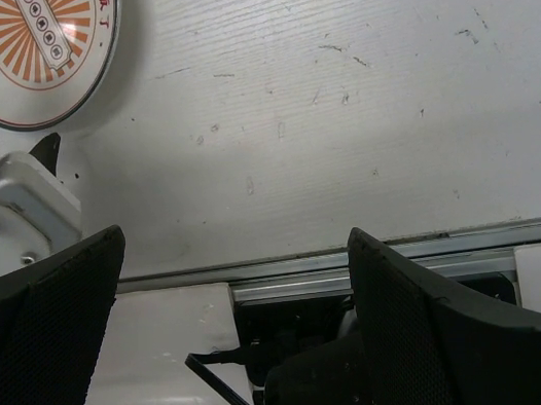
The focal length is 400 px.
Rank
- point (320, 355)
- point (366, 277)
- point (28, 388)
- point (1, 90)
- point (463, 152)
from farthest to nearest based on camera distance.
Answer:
point (1, 90) → point (463, 152) → point (320, 355) → point (366, 277) → point (28, 388)

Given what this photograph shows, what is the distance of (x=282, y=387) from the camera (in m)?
0.194

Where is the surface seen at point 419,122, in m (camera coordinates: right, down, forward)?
(0.100, -0.054, 0.274)

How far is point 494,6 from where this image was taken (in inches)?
9.93

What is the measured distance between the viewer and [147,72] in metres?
0.305

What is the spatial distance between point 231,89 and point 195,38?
4.7 centimetres

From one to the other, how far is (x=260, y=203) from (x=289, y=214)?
0.077 feet

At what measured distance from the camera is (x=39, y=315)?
0.089 meters

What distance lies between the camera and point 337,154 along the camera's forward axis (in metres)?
0.288

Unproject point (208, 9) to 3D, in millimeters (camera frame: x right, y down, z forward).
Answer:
(-45, -141, 287)

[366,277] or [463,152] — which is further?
[463,152]

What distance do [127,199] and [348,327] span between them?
0.656 feet

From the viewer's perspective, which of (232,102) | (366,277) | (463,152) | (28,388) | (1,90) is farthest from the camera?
(1,90)

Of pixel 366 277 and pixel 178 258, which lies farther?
pixel 178 258

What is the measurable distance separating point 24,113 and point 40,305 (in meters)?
0.298

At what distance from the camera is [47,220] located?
0.154 metres

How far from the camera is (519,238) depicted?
0.276 meters

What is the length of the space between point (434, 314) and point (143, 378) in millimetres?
334

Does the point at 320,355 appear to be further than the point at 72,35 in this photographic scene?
No

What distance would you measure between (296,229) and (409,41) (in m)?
0.151

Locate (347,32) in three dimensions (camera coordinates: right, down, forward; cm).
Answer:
(5.2, -11.5, 27.2)

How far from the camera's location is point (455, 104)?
0.876 feet

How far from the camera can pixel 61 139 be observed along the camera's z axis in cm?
33.1
